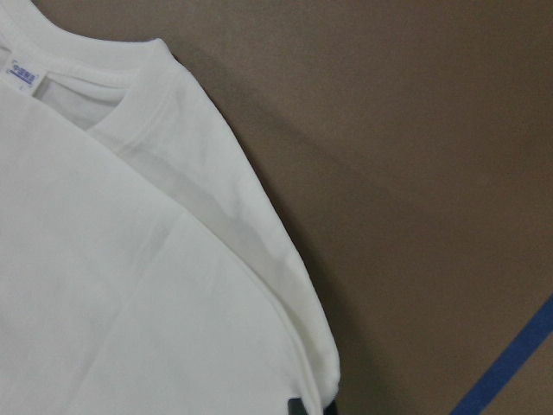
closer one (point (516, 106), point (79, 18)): point (516, 106)
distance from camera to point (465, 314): 18.9 cm
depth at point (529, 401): 18.2 cm
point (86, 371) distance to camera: 23.2 cm
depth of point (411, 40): 19.8 cm
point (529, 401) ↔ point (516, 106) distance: 13.6 cm
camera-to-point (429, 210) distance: 19.4 cm
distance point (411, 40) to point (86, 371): 25.4 cm
